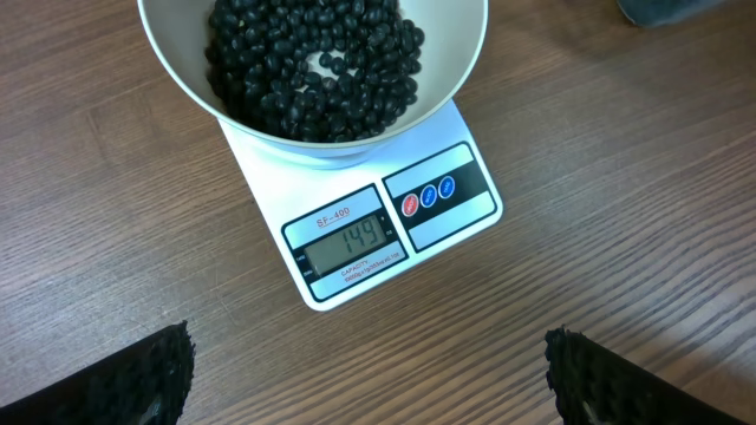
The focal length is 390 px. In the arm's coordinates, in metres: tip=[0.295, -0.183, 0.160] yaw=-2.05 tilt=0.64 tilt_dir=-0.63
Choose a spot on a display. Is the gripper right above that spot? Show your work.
Display: pixel (352, 243)
Spot straight below the gripper: (349, 305)
Gap right in the picture ~ 0.000 m
Gap up in the picture ~ 0.041 m
Picture right, in the arm's axes = (cos(yaw), sin(yaw)) = (cos(-2.05), sin(-2.05)) = (-0.461, -0.887)
Picture up, in the arm's axes = (-sin(yaw), cos(yaw)) = (0.887, -0.461)
Move = gap right * picture right + gap up * picture up = 0.000 * (-0.461, -0.887) + 0.041 * (0.887, -0.461) = (0.036, -0.019) m
Target = tip + move = (0.295, -0.183) + (0.036, -0.019) = (0.331, -0.202) m
Distance to move = sqrt(0.036**2 + (-0.019)**2) = 0.041 m
Lined up (within 0.02 m)? 0.041 >= 0.02, so no
